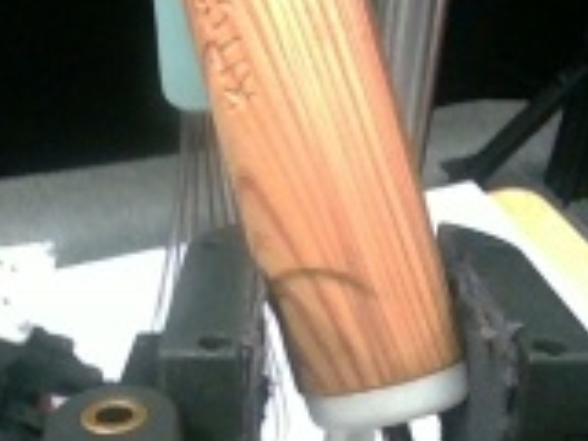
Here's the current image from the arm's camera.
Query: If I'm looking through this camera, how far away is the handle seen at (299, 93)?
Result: Depth: 0.093 meters.
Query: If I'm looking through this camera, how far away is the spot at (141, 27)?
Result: Depth: 1.339 meters.
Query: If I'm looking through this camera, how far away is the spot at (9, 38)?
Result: Depth: 1.262 meters.
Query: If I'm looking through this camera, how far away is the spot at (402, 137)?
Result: Depth: 0.097 meters.
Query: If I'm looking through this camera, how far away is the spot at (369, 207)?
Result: Depth: 0.093 meters.
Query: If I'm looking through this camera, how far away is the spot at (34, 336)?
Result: Depth: 0.394 meters.
